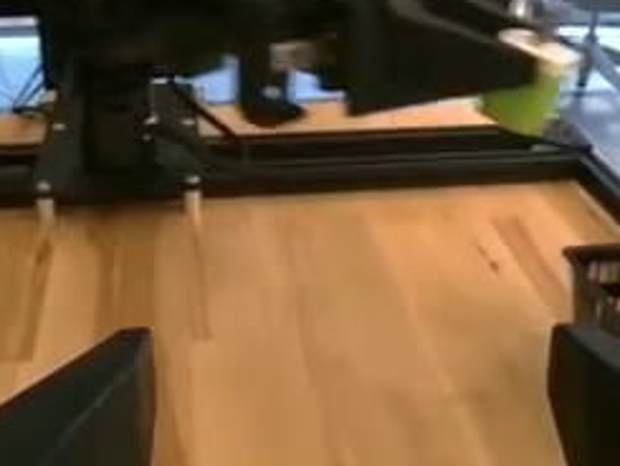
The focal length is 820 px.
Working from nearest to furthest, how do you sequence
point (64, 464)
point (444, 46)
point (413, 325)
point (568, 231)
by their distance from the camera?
1. point (64, 464)
2. point (444, 46)
3. point (413, 325)
4. point (568, 231)

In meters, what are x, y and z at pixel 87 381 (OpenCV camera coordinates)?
(-0.023, 0.016, 0.086)

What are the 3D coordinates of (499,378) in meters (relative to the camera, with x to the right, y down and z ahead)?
(0.104, 0.080, 0.453)

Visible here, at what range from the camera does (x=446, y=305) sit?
513 mm

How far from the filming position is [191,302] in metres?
0.503

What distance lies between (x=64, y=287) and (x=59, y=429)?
45.9 centimetres

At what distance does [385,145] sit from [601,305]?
0.282 meters

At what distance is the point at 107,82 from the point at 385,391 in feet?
0.982

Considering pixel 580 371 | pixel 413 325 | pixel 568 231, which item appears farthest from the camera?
pixel 568 231

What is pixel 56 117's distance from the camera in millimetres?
680

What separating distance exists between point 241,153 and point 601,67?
9.594 feet

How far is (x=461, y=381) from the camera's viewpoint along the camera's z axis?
0.450m

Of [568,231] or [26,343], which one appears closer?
[26,343]

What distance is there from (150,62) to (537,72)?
31.4cm

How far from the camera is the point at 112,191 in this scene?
23.44 inches

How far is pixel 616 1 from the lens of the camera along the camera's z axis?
2.842 metres

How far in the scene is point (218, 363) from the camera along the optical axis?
1.499 feet

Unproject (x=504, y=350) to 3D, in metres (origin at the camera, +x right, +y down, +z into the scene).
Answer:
(0.112, 0.068, 0.476)

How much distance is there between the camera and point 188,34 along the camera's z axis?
43.5cm

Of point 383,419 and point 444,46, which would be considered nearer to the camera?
point 444,46

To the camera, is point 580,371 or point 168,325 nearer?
point 580,371

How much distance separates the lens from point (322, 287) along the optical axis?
1.722ft

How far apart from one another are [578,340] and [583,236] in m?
0.517
